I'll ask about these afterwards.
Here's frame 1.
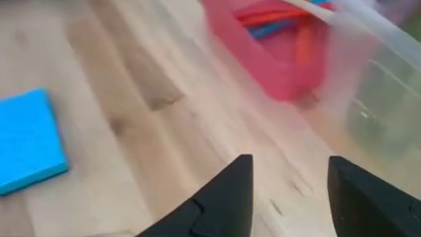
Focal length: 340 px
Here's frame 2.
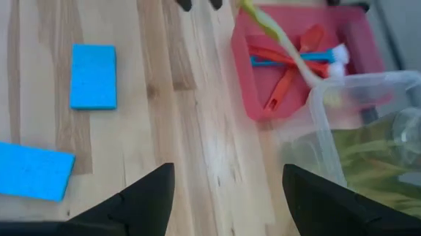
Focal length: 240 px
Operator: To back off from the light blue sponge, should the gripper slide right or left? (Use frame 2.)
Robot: right
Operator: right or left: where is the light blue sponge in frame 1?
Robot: left
